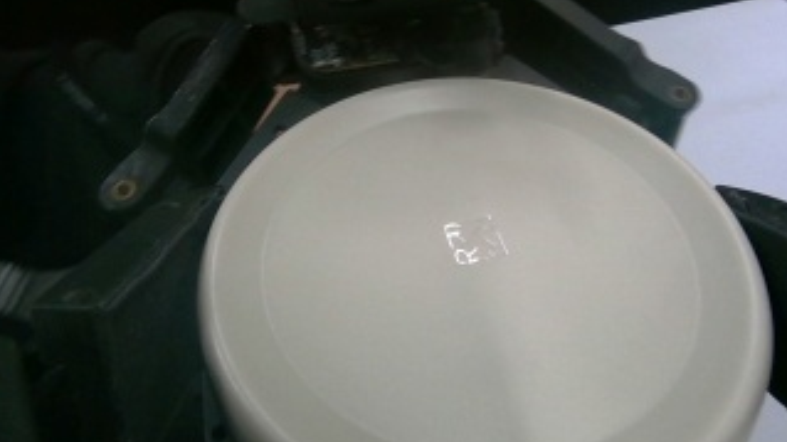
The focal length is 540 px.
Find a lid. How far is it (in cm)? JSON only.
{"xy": [484, 297], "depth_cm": 7.2}
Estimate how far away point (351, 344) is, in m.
0.07
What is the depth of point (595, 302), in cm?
7.2
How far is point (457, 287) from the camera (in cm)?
7.3
